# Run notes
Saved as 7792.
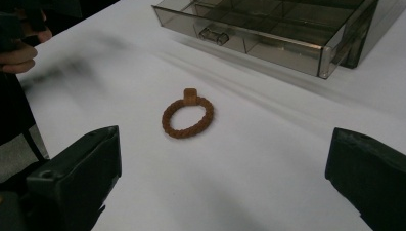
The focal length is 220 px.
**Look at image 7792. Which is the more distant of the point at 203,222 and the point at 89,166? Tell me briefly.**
Farther: the point at 203,222

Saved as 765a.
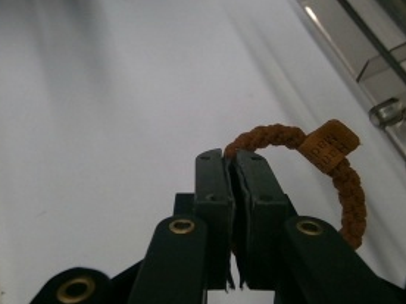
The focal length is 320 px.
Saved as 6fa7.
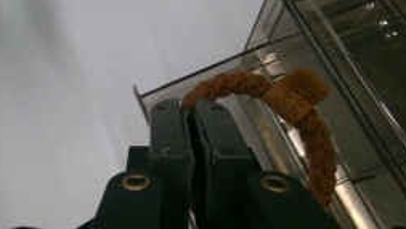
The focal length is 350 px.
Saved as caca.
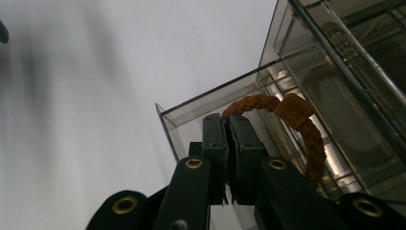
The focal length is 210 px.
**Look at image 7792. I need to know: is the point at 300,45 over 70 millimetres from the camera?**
Yes

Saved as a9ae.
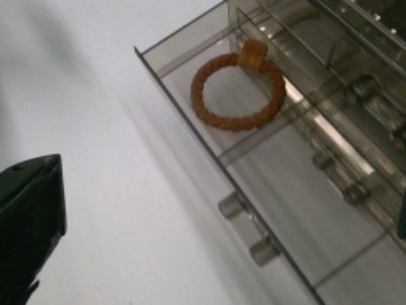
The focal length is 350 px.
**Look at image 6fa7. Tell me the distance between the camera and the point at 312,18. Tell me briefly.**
The depth is 139 millimetres.

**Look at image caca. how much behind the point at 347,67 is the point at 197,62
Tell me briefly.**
Approximately 130 millimetres.

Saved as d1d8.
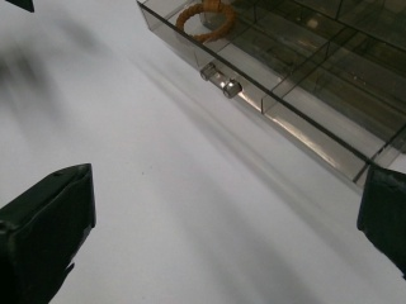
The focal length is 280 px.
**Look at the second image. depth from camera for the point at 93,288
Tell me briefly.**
The depth is 55 millimetres.

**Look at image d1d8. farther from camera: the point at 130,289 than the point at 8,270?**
Yes

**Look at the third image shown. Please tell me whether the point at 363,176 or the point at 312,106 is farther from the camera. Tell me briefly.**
The point at 363,176 lies farther out.

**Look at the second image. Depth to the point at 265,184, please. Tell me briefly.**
I'd say 79 millimetres.

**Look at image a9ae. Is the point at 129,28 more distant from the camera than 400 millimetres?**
No

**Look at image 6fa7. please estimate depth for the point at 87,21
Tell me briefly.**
That's 250 millimetres.

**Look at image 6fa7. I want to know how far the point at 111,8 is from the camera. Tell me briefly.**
That's 255 millimetres.

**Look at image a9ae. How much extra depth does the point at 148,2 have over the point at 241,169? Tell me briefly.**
72 millimetres behind.

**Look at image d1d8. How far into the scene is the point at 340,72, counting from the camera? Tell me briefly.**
The depth is 235 millimetres.

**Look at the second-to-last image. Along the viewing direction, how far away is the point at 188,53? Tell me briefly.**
It's about 212 millimetres away.

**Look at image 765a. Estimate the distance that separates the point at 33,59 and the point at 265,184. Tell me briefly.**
approx 214 millimetres

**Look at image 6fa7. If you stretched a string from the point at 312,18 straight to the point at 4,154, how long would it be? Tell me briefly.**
I'd say 197 millimetres.

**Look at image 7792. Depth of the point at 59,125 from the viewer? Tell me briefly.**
Around 280 millimetres.

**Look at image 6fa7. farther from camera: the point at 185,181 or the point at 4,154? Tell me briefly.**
Looks like the point at 4,154.

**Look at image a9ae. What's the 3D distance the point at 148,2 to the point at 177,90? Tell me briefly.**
My estimate is 99 millimetres.

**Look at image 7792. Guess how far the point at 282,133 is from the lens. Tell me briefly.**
192 millimetres, roughly.

